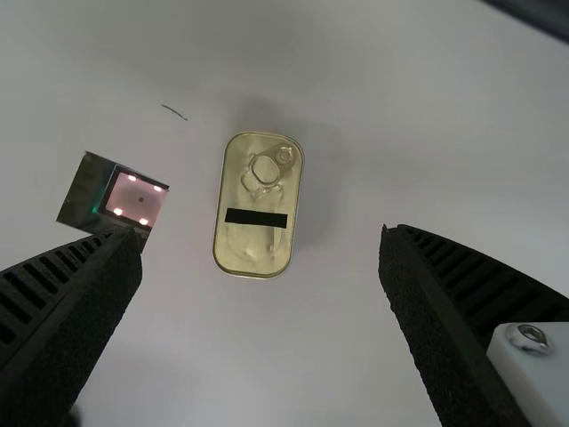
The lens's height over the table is 292 mm.
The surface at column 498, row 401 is 242 mm above the table.
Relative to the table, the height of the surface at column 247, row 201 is 50 mm.
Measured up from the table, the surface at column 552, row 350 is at 240 mm.
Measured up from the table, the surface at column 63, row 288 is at 207 mm.
